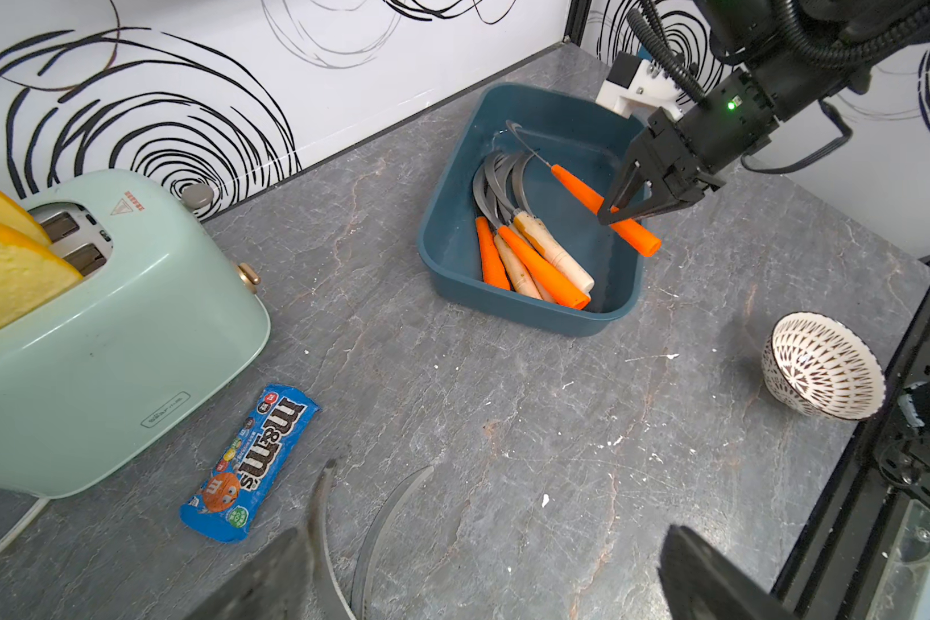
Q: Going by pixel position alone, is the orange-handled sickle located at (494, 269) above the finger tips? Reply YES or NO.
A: YES.
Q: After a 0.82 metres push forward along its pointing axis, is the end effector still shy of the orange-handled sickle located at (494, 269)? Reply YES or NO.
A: NO.
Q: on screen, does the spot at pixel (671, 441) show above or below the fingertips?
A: Above.
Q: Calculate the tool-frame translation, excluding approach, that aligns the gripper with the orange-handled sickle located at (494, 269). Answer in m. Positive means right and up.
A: [+0.012, -0.067]
